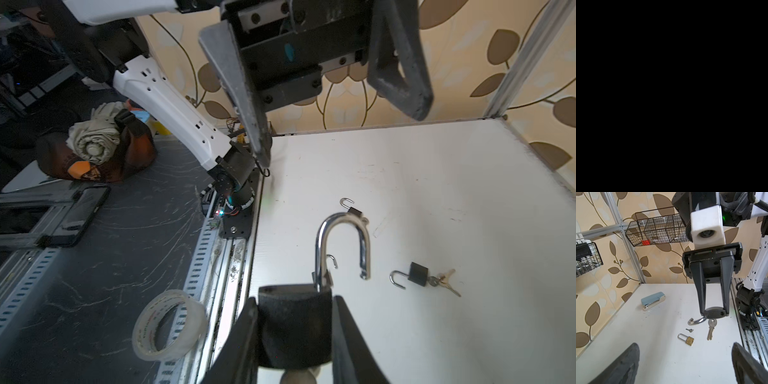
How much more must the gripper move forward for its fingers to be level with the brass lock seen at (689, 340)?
about 10.1 inches
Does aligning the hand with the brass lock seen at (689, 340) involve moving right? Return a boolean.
true
